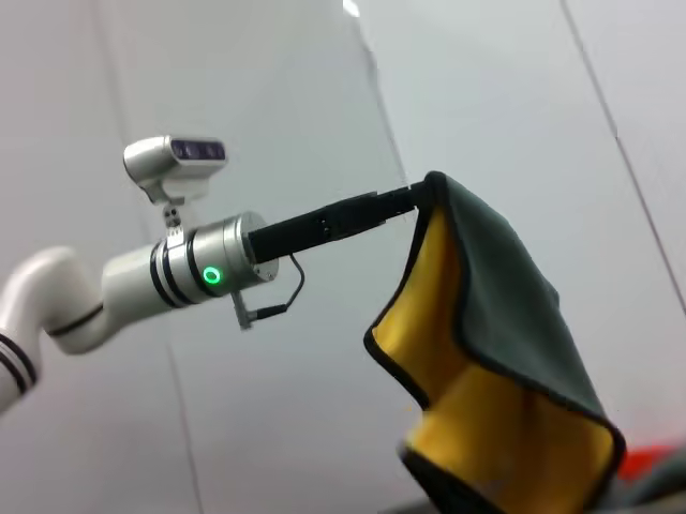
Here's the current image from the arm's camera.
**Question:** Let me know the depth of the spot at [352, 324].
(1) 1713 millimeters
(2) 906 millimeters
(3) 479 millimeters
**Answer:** 2

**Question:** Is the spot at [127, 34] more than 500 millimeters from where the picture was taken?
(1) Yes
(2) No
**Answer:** 1

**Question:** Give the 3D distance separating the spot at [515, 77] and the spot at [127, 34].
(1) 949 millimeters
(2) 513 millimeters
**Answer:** 2

